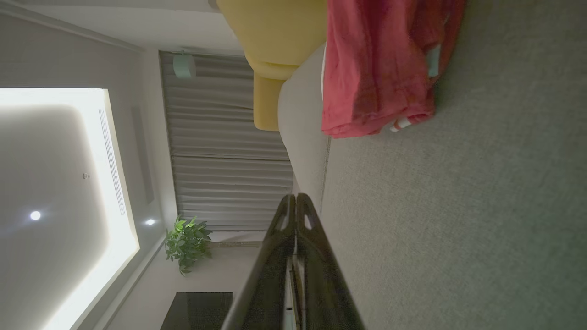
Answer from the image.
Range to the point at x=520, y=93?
0.104 m
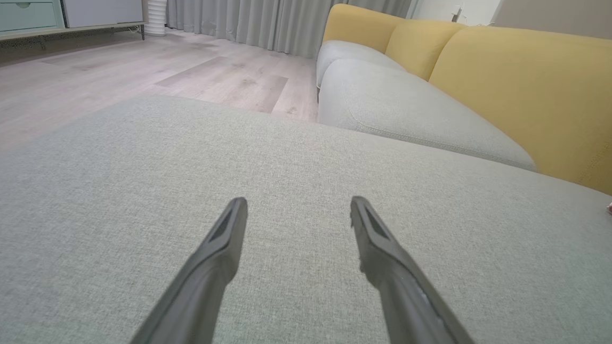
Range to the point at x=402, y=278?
0.069 m
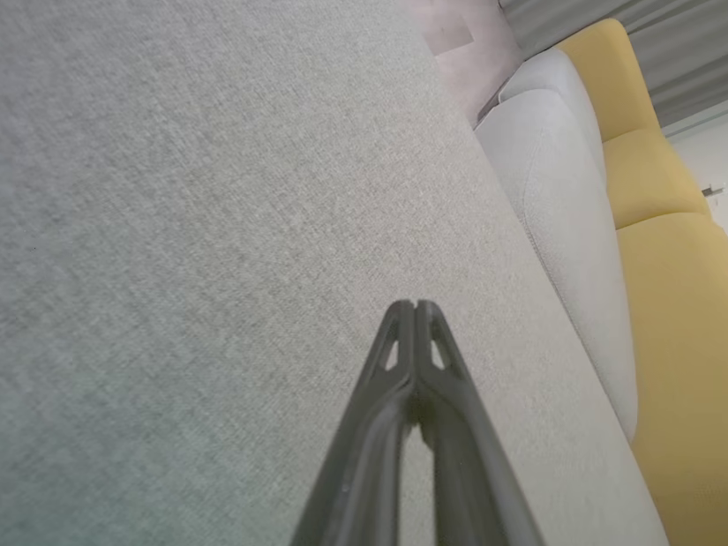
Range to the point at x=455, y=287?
0.246 m
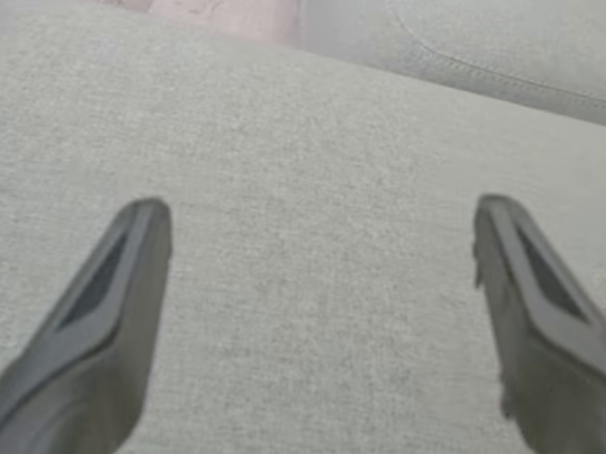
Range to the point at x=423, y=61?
0.648 m
